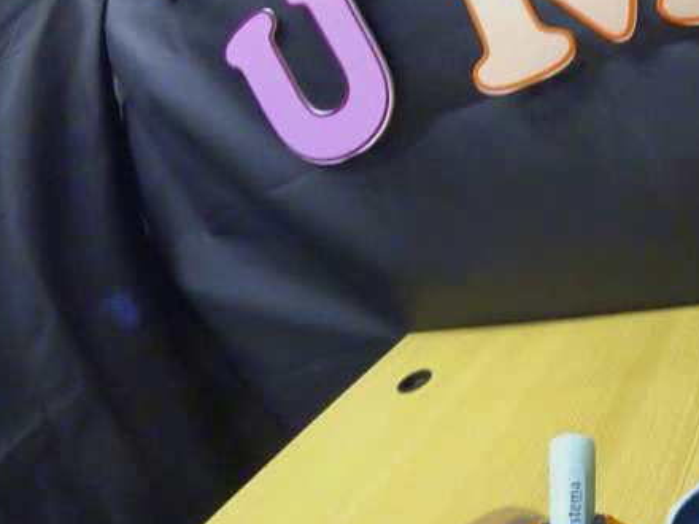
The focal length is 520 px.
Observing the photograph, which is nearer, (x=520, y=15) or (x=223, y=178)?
(x=520, y=15)

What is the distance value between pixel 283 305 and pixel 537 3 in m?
0.635

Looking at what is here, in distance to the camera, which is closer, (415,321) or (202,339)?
(415,321)

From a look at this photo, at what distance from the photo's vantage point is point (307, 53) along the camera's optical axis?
656mm

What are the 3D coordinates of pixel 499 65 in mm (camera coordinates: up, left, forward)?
(255, -148, 524)

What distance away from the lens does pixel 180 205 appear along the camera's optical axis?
2.801ft

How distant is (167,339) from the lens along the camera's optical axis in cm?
98.8

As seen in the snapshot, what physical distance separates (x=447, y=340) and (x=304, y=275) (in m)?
0.263

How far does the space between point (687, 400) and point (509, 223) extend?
1.104ft

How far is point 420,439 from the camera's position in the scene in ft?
1.896

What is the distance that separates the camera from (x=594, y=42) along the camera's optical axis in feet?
1.452

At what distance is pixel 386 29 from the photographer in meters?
0.591

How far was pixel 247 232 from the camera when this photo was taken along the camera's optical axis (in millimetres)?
825

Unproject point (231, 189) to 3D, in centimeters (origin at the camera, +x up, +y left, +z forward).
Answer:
(12.7, 19.6, 79.2)

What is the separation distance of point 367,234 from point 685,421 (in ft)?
1.665

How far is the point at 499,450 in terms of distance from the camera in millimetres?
474

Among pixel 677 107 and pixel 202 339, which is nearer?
pixel 677 107
